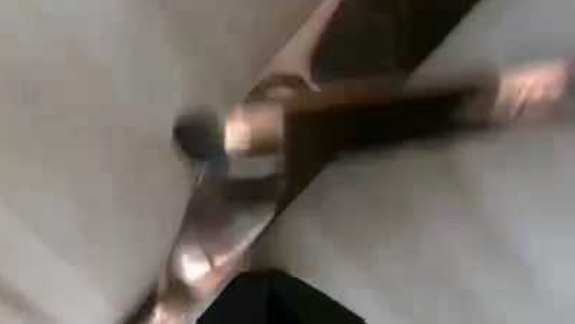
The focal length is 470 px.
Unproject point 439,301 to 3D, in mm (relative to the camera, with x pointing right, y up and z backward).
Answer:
(28, -26, -89)

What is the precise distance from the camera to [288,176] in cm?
8.5

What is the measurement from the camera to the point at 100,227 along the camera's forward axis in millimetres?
84

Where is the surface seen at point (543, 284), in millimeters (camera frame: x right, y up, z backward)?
(44, -21, -85)

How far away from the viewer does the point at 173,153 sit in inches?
3.17

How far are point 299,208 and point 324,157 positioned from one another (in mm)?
10

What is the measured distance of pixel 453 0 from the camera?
0.246 ft

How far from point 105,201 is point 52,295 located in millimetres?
28

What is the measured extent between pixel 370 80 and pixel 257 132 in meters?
0.02

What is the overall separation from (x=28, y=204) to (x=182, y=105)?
35 millimetres

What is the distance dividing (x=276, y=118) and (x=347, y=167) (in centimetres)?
1.5

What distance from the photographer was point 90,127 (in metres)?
0.08

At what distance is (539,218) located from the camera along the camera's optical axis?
8.2 cm

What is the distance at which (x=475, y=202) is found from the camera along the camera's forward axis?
0.08 m

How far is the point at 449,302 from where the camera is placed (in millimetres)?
89

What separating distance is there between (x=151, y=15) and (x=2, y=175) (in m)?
0.04

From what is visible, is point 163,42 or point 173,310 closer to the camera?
point 163,42

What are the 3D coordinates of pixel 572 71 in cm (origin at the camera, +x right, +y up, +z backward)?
(4.1, 1.3, -7.5)

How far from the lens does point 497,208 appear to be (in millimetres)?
83
